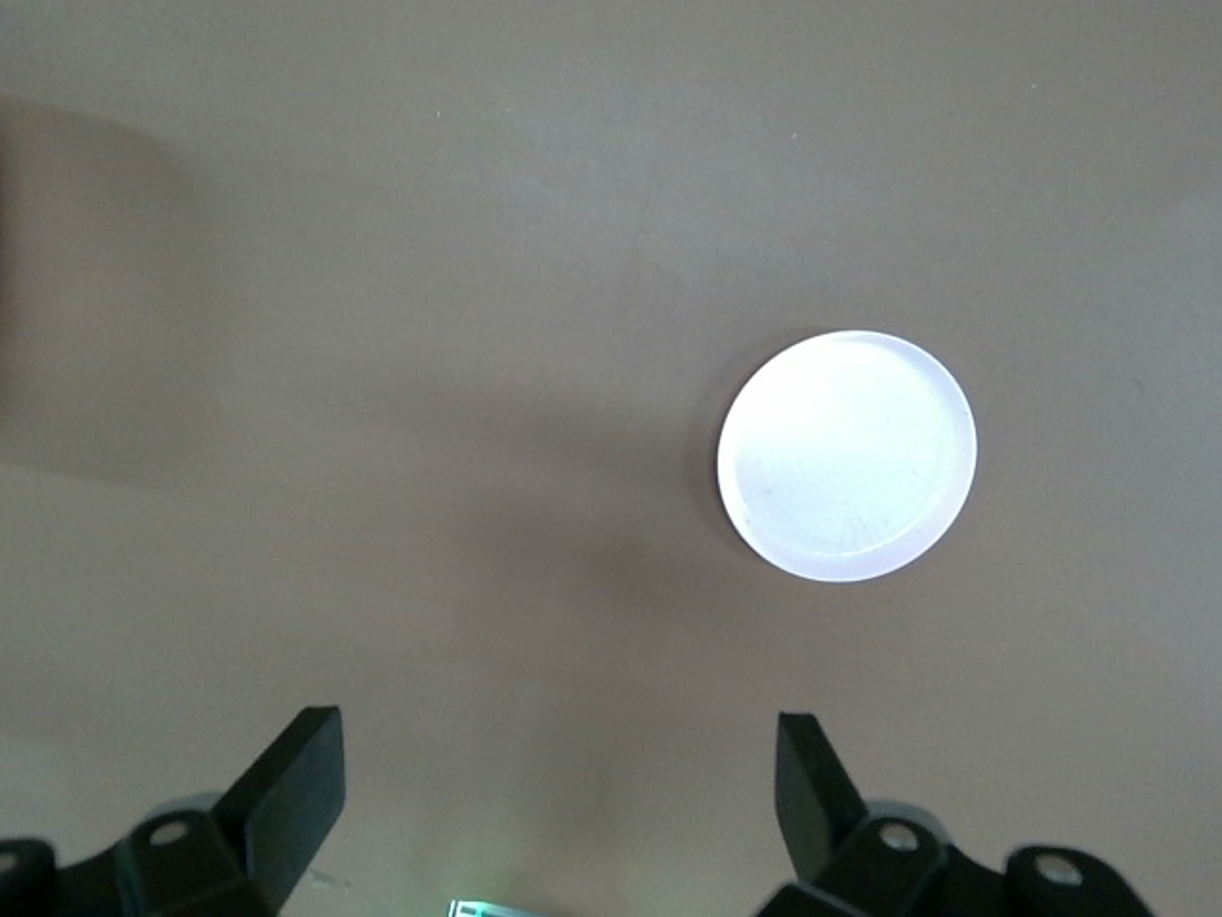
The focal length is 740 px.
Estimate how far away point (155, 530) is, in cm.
57.0
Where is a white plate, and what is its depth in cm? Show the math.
Pixel: (846, 453)
Opposite edges: (754, 548), (939, 363)
Size in the image = √((939 − 754)² + (548 − 363)²) = 262 px
Real size ≈ 18.6 cm
Depth = focal length × real size ÷ size in the image = 740 × 18.6 ÷ 262 = 52.5 cm
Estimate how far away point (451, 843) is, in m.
0.632
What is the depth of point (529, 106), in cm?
49.6
